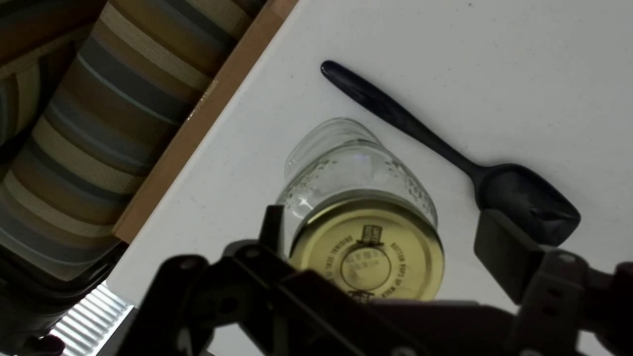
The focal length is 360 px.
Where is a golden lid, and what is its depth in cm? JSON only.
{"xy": [368, 243], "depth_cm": 14.6}
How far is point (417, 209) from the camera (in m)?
0.151
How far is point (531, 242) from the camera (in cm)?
12.9
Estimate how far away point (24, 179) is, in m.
0.381
